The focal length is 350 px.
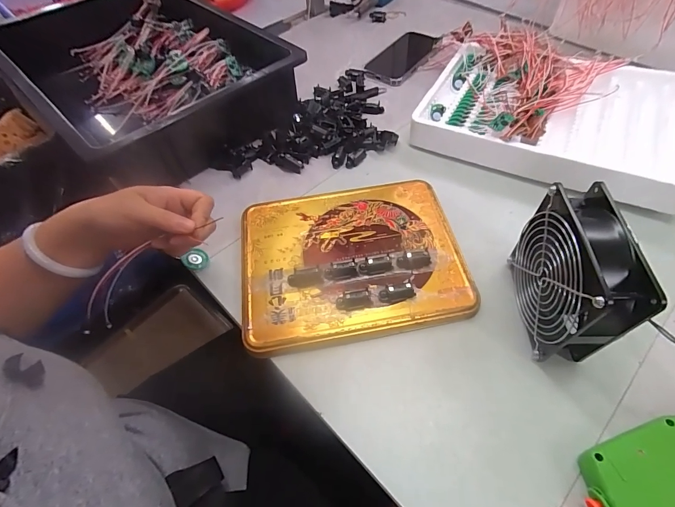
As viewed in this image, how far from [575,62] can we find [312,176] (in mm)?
432

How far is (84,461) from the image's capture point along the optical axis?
0.224 meters

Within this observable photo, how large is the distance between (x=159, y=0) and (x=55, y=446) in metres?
0.787

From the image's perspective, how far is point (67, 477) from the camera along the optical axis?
20.9 centimetres

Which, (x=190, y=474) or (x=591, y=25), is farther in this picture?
(x=591, y=25)

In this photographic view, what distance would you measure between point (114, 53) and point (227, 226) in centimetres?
48.6

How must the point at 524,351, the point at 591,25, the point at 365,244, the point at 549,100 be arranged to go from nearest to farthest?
the point at 524,351
the point at 365,244
the point at 549,100
the point at 591,25

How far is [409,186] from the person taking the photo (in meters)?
0.441

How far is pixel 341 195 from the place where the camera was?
441 mm

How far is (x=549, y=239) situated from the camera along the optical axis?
0.945 feet

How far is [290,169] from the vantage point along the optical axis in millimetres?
490

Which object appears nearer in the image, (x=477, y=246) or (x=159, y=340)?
(x=477, y=246)

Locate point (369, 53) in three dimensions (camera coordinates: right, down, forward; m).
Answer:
(0.061, -0.366, 0.653)

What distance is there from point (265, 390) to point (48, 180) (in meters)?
0.622

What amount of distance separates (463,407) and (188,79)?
0.597 meters

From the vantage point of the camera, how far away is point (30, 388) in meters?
0.233

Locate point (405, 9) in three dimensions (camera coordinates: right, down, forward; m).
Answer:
(0.152, -0.532, 0.780)

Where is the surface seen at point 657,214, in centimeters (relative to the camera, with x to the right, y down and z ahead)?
(38.0, -4.5, 39.3)

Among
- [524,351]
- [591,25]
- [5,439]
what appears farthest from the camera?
[591,25]

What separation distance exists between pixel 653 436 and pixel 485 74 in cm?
49.9

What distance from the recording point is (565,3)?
589 millimetres

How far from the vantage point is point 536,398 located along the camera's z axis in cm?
28.9

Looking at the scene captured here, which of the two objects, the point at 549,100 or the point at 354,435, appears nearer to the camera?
the point at 354,435
